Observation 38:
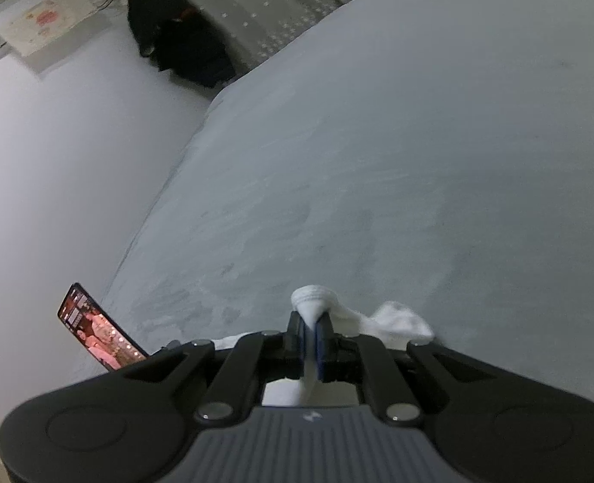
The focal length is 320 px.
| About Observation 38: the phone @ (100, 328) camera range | 38.1 centimetres |
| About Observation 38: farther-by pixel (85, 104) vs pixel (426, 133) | 133.9 centimetres |
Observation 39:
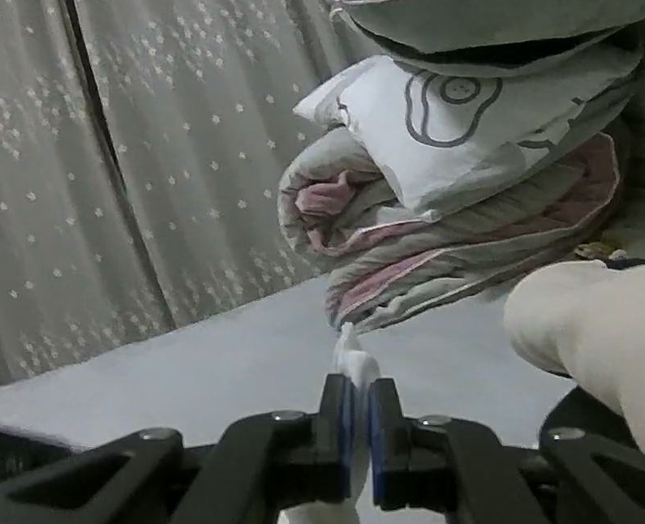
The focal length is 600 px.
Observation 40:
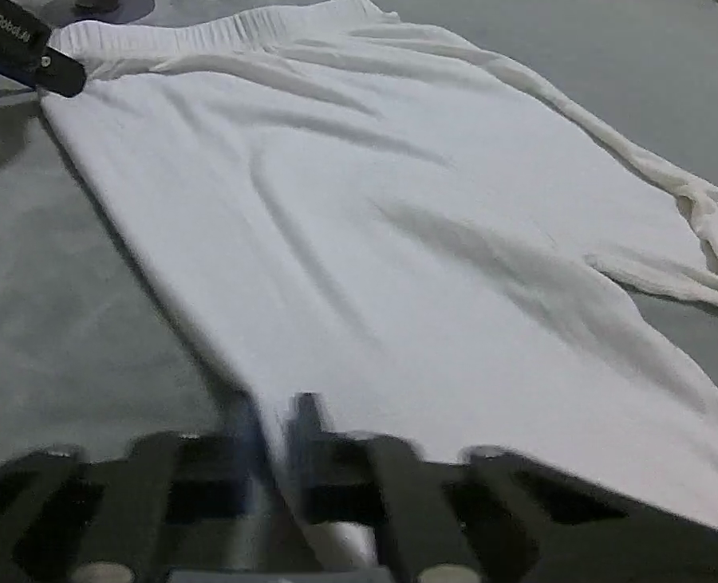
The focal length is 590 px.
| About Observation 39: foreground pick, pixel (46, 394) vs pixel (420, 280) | pixel (420, 280) |
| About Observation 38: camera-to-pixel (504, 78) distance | 24.6 centimetres |
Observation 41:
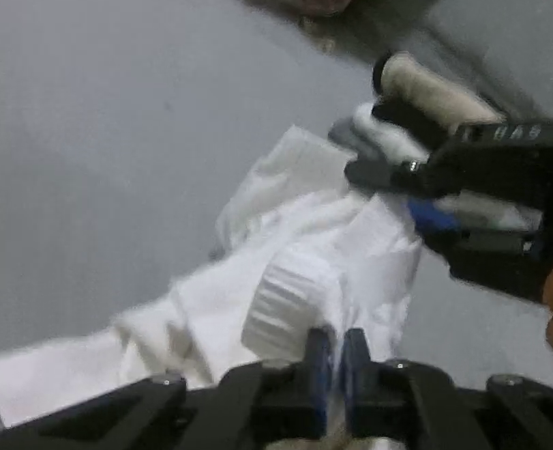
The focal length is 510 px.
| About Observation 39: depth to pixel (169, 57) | 225.9 centimetres |
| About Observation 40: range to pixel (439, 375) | 16.8 centimetres |
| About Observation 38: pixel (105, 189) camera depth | 165.0 centimetres |
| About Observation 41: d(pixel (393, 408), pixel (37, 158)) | 26.5 centimetres |
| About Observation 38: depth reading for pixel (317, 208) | 35.6 centimetres |
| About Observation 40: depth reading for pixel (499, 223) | 21.6 centimetres |
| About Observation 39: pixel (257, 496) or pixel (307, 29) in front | pixel (257, 496) |
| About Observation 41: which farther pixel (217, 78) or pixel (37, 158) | pixel (217, 78) |
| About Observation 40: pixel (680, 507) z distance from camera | 15.5 centimetres |
